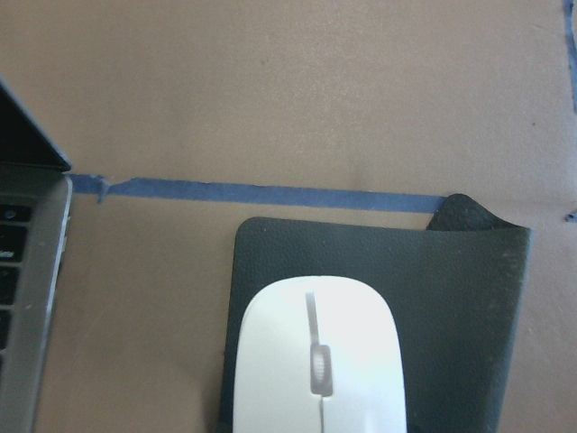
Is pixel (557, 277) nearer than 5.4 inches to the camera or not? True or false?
False
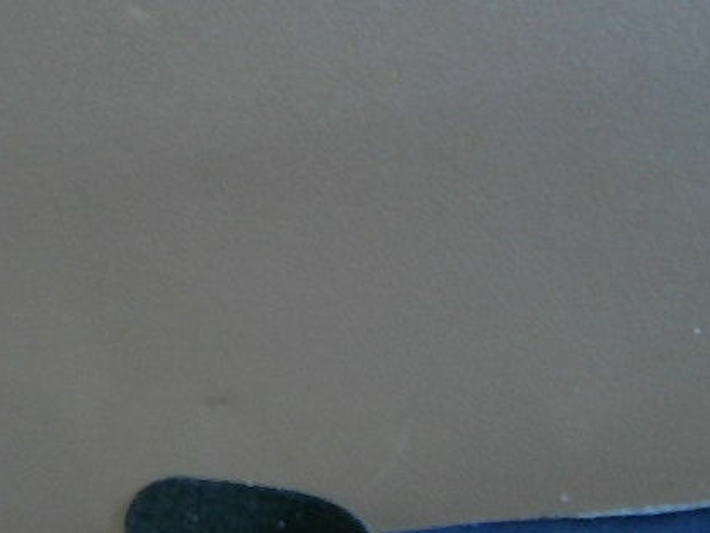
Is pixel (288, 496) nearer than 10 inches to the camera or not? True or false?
True
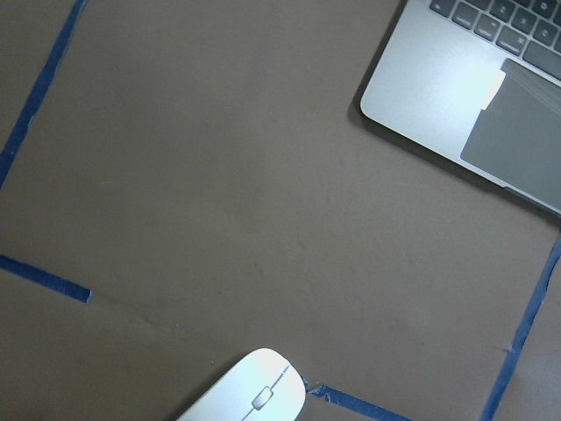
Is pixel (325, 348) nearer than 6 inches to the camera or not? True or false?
False
